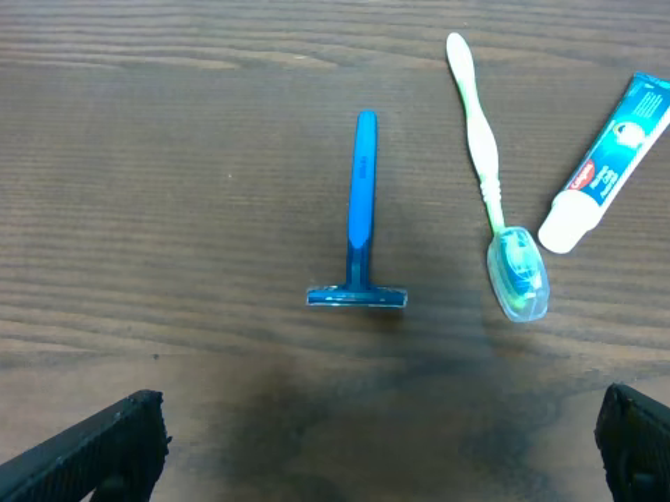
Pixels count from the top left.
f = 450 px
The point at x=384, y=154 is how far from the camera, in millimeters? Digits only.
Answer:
241
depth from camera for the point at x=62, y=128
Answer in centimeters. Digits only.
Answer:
26.9
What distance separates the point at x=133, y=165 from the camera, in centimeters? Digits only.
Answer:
25.1
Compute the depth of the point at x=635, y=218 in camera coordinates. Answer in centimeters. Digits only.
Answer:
20.8
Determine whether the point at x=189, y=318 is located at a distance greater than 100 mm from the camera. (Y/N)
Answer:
Y
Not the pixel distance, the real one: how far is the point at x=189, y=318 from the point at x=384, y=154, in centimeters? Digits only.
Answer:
12.7
